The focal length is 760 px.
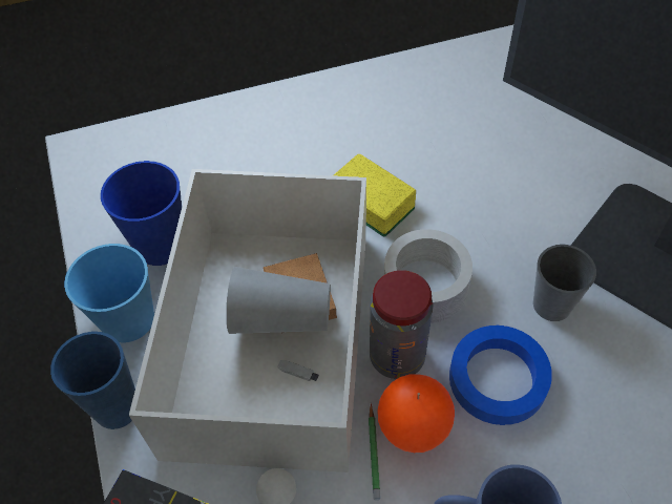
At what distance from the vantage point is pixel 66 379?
0.77 m

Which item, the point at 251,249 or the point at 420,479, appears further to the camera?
the point at 251,249

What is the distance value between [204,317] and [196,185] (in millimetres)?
155

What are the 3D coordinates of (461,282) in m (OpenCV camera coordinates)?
(0.143, 0.035, 0.862)

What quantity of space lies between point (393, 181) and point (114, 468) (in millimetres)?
467

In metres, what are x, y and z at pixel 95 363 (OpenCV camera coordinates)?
(-0.252, 0.117, 0.806)

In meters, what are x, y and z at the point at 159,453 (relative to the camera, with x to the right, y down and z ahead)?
(-0.180, 0.205, 0.784)

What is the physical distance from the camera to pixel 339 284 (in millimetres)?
920

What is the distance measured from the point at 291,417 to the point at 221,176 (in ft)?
0.93

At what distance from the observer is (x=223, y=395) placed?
0.84 metres

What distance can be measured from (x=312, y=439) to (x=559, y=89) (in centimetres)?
47.6

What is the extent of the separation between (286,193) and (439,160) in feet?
0.83

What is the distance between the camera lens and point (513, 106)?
1090mm

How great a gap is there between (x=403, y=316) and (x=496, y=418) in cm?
16.6

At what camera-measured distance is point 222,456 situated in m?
0.78

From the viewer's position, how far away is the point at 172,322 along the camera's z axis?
0.81 meters

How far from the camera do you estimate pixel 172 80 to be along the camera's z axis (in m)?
2.10

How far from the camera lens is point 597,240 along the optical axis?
93.7 centimetres

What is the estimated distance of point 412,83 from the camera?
112.3cm
